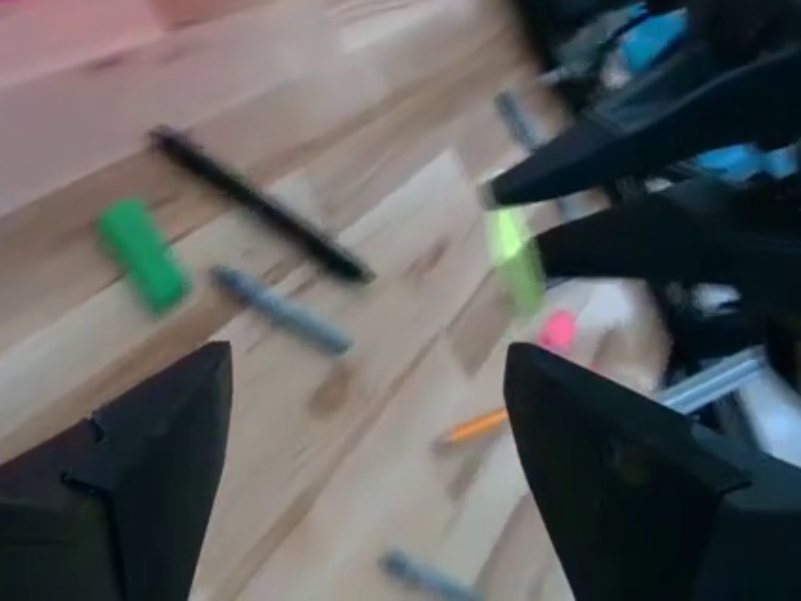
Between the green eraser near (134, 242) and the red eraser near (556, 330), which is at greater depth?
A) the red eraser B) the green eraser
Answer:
A
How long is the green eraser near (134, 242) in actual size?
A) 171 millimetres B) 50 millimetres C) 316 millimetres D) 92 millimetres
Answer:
B
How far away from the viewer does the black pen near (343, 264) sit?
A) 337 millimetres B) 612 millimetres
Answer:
A
